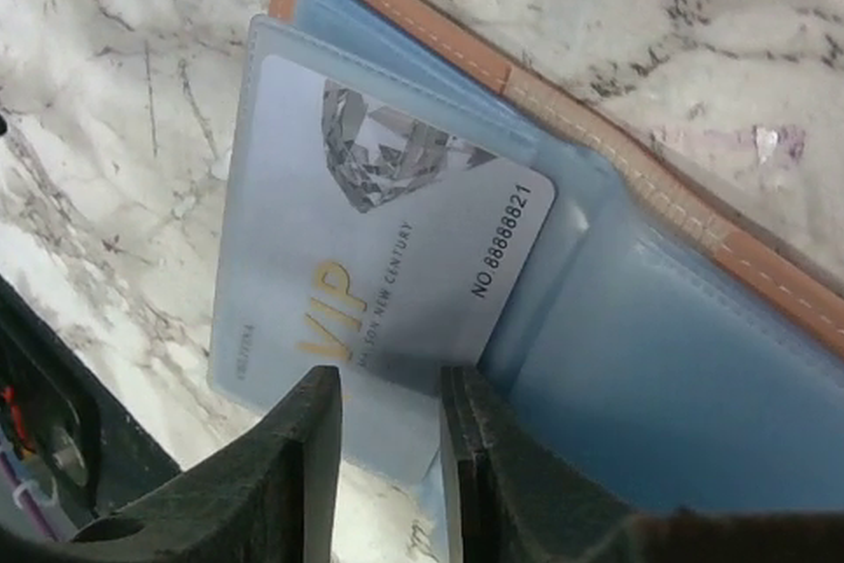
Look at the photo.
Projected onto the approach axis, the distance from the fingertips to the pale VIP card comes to 2 centimetres.
